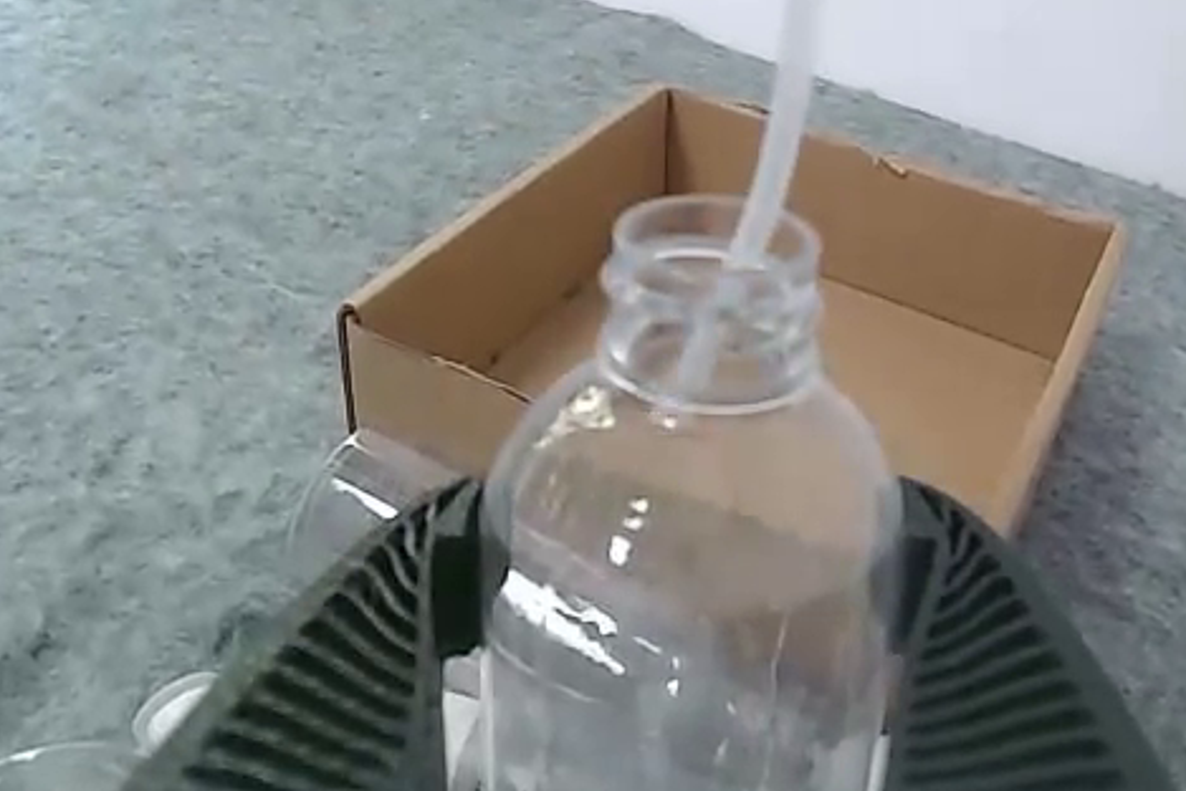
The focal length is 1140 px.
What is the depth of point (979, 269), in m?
0.348
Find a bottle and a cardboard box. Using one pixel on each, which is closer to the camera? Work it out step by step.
Bottle: pixel (691, 526), depth ≈ 11.2 cm
Cardboard box: pixel (967, 291), depth ≈ 35.4 cm
Depths: 11.2 < 35.4
Closer: bottle
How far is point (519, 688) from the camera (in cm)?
11.7
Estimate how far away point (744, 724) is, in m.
0.116
